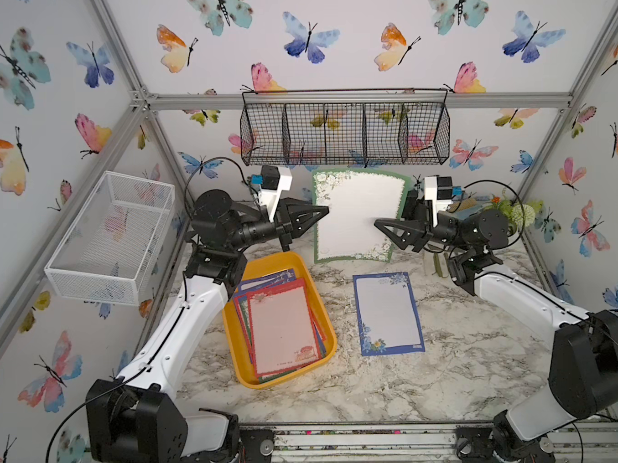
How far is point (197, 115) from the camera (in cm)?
100.7
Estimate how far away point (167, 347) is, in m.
0.451
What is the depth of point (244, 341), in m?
0.906
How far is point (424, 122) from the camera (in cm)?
98.7
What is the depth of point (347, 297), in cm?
99.9
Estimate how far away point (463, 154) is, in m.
1.123
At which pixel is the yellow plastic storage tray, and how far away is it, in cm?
(289, 261), 99.3 cm
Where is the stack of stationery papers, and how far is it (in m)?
(276, 304), 0.973 m
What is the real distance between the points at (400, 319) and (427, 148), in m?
0.549
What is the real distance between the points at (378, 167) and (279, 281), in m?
0.505
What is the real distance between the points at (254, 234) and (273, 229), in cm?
3.4
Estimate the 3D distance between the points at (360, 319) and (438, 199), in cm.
47.9
